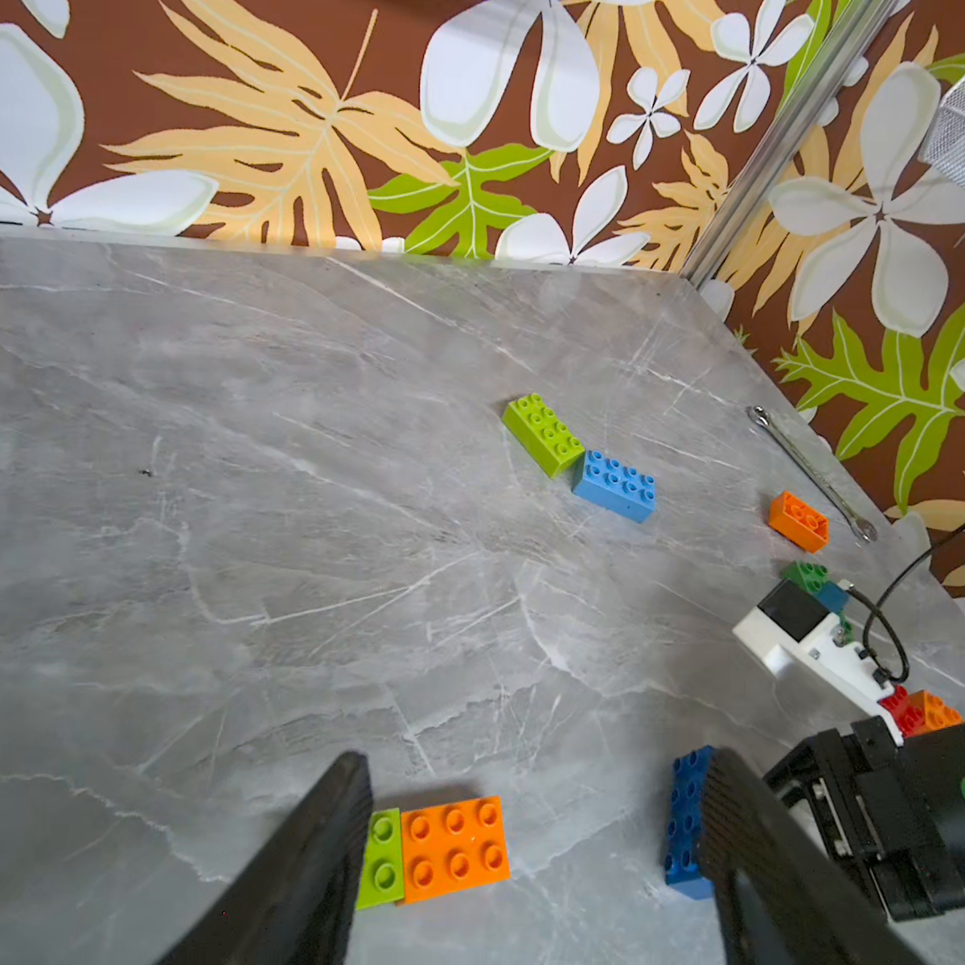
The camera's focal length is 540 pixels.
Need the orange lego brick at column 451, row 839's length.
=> ~0.046 metres
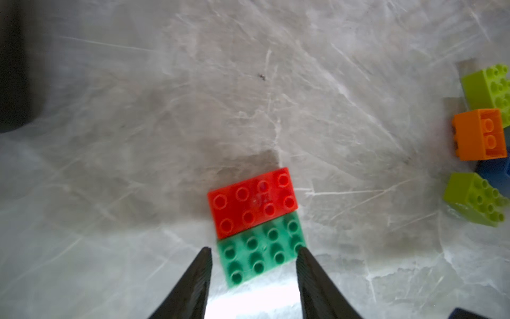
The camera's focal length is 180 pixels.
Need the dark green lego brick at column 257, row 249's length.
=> ~0.064 metres
